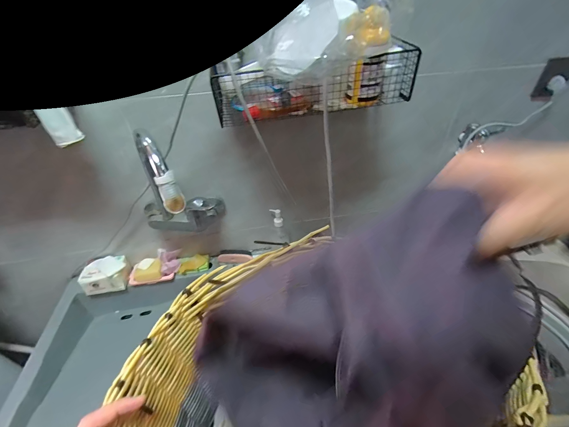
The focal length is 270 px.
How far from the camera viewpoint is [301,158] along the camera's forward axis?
0.674 metres

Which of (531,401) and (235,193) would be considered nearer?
(531,401)

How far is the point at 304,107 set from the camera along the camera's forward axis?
19.08 inches

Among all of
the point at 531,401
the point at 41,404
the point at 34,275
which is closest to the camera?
the point at 531,401

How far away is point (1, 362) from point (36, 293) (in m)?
0.195

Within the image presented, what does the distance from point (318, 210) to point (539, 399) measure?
1.819 feet

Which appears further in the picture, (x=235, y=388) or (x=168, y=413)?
(x=168, y=413)

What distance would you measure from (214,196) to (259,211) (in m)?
0.129

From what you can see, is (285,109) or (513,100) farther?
(513,100)

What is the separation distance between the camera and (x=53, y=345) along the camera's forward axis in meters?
0.689

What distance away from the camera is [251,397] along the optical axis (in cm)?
26.7

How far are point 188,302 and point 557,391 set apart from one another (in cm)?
96.1

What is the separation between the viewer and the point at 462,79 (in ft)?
2.065

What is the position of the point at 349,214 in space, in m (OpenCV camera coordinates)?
(0.203, 0.003, 0.850)

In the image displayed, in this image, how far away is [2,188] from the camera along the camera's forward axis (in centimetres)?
62.9

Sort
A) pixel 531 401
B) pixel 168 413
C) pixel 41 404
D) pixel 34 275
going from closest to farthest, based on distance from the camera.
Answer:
pixel 531 401 → pixel 168 413 → pixel 41 404 → pixel 34 275

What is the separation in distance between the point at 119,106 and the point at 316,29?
1.431 ft

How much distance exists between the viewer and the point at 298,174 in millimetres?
704

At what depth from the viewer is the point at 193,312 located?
0.341 meters

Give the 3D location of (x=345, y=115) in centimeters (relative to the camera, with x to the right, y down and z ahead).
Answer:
(16.0, -25.6, 71.8)

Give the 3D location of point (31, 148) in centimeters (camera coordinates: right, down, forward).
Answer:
(-53.1, -13.6, 57.5)

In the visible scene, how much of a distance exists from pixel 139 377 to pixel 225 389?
0.095 meters

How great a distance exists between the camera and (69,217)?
732 mm
